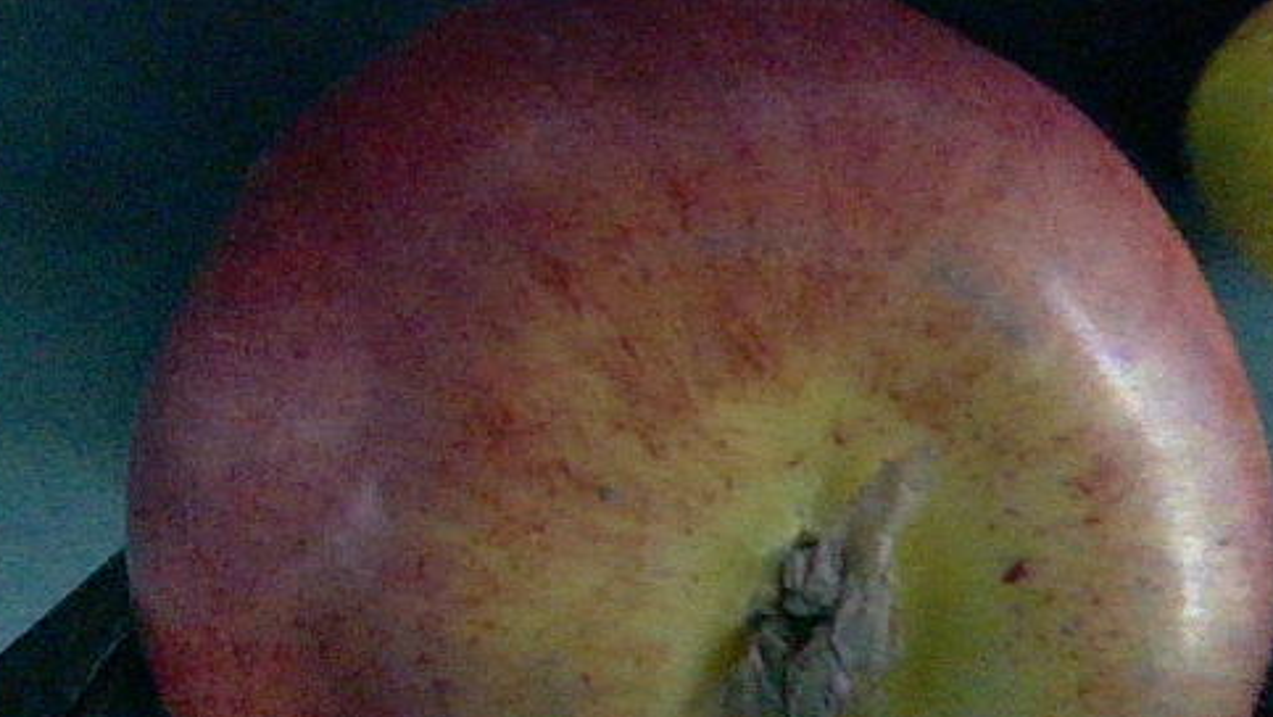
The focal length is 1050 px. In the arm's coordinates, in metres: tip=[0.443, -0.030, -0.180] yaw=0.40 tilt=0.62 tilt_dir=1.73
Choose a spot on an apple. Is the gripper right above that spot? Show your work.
Apple: at (710, 459)
Spot straight below the gripper: (634, 519)
Error right in the image ≈ -0.008 m, after correcting for the viewing angle (in raw pixels, the point is right of the landing spot)
Error up in the image ≈ 0.010 m
Image right, in the arm's axes = (cos(yaw), sin(yaw)) = (cos(0.40), sin(0.40)) = (0.921, 0.389)
Image up, in the arm's axes = (-sin(yaw), cos(yaw)) = (-0.389, 0.921)
Move = error right × image right + error up × image up = -0.008 × (0.921, 0.389) + 0.010 × (-0.389, 0.921) = (-0.011, 0.006) m
Goal = tip + move = (0.443, -0.030) + (-0.011, 0.006) = (0.432, -0.024) m
Length of the move = √((-0.011)² + 0.006²) = 0.013 m
Lined up (within 0.02 m)? 0.013 < 0.02, so yes
